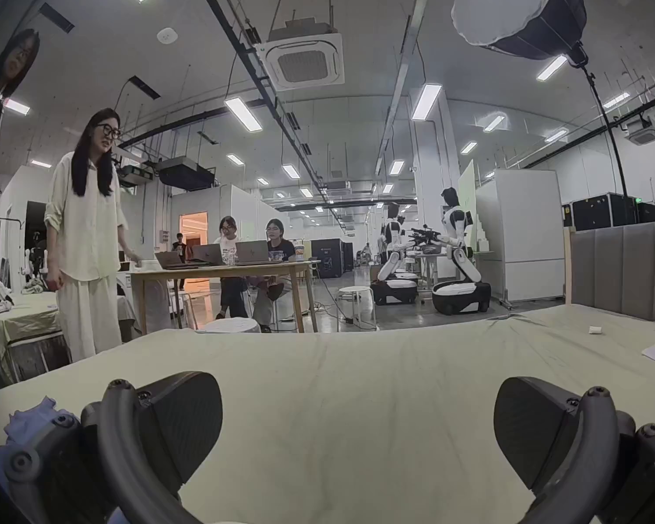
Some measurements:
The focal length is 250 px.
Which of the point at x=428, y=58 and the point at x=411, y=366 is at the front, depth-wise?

point at x=411, y=366

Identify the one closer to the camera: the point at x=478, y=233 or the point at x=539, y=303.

point at x=539, y=303

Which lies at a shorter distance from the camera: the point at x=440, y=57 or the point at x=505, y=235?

point at x=505, y=235

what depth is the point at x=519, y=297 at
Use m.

2.47

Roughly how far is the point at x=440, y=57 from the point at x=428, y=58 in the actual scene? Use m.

0.27

